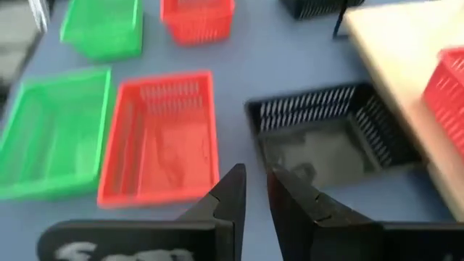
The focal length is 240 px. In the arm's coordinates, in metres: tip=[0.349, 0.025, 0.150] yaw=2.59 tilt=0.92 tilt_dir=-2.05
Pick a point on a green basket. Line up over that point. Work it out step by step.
Green basket: pixel (55, 133)
Going straight down, the gripper lands at: (258, 228)
Error right in the image ≈ -0.257 m
Error up in the image ≈ 0.116 m
Image right, in the arm's axes = (cos(yaw), sin(yaw)) = (cos(2.59), sin(2.59)) = (-0.852, 0.524)
Image up, in the arm's axes = (-sin(yaw), cos(yaw)) = (-0.524, -0.852)
Move = error right * image right + error up * image up = -0.257 * (-0.852, 0.524) + 0.116 * (-0.524, -0.852) = (0.158, -0.234) m
Goal = tip + move = (0.349, 0.025) + (0.158, -0.234) = (0.507, -0.209) m
Length of the move = sqrt(0.158^2 + (-0.234)^2) = 0.282 m
Lined up before the move (within 0.02 m)? 0.282 >= 0.02, so no
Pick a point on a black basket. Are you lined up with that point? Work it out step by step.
Black basket: pixel (350, 102)
Going straight down, the gripper lands at: (258, 228)
Error right in the image ≈ 0.120 m
Error up in the image ≈ 0.141 m
Image right, in the arm's axes = (cos(yaw), sin(yaw)) = (cos(2.59), sin(2.59)) = (-0.852, 0.524)
Image up, in the arm's axes = (-sin(yaw), cos(yaw)) = (-0.524, -0.852)
Move = error right * image right + error up * image up = 0.120 * (-0.852, 0.524) + 0.141 * (-0.524, -0.852) = (-0.176, -0.057) m
Goal = tip + move = (0.349, 0.025) + (-0.176, -0.057) = (0.173, -0.032) m
Length of the move = sqrt((-0.176)^2 + (-0.057)^2) = 0.185 m
Lined up (within 0.02 m)? 0.185 >= 0.02, so no
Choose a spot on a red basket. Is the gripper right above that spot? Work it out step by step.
Red basket: pixel (160, 170)
Going straight down, the gripper lands at: (258, 228)
Error right in the image ≈ -0.112 m
Error up in the image ≈ 0.064 m
Image right, in the arm's axes = (cos(yaw), sin(yaw)) = (cos(2.59), sin(2.59)) = (-0.852, 0.524)
Image up, in the arm's axes = (-sin(yaw), cos(yaw)) = (-0.524, -0.852)
Move = error right * image right + error up * image up = -0.112 * (-0.852, 0.524) + 0.064 * (-0.524, -0.852) = (0.062, -0.113) m
Goal = tip + move = (0.349, 0.025) + (0.062, -0.113) = (0.411, -0.088) m
Length of the move = sqrt(0.062^2 + (-0.113)^2) = 0.129 m
Lined up (within 0.02 m)? 0.129 >= 0.02, so no
